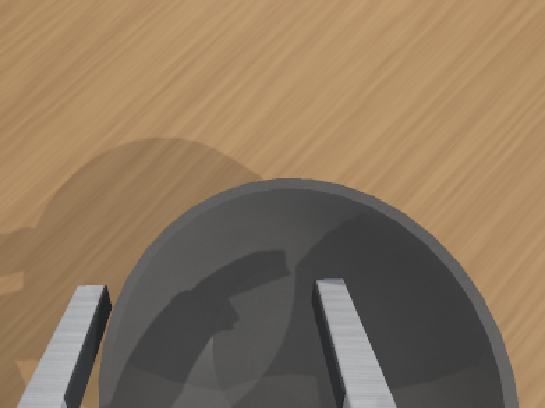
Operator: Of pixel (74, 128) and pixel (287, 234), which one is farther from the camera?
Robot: pixel (74, 128)
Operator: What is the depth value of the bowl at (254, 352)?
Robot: 13.7 cm
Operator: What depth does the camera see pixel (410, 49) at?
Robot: 15.8 cm
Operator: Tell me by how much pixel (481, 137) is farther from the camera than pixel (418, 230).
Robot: 4.5 cm
